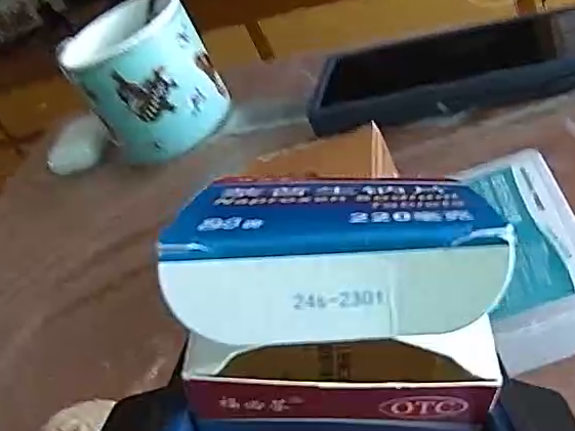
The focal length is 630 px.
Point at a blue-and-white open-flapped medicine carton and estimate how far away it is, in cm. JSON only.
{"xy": [339, 362], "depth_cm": 8.6}
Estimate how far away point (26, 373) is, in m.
0.279
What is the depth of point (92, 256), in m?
0.332
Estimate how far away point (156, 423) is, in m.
0.085
